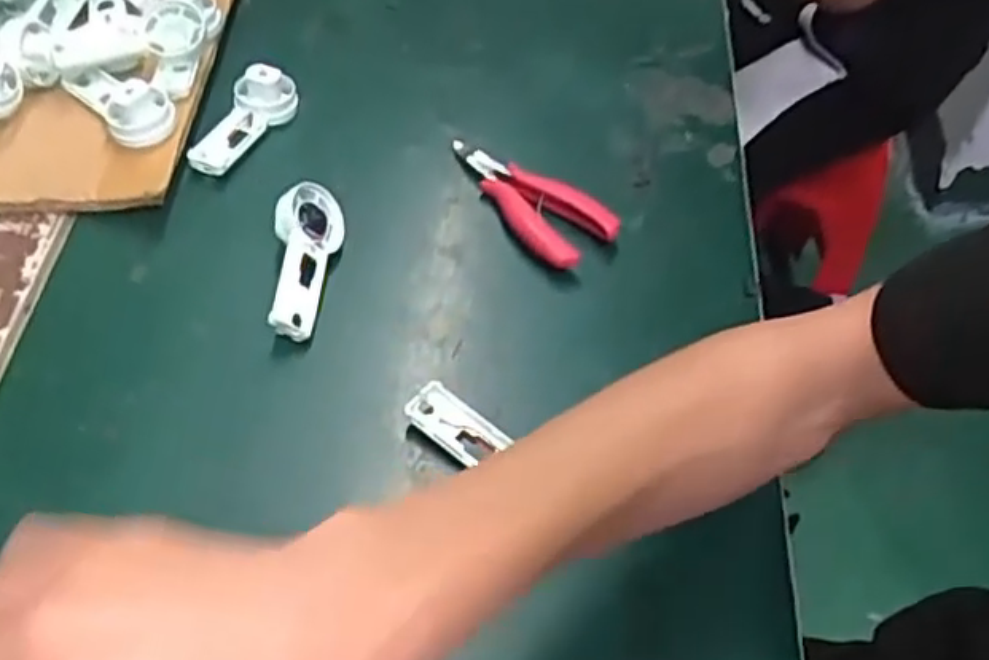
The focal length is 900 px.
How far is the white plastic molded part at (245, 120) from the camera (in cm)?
57.0
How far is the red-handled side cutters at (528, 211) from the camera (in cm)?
54.0
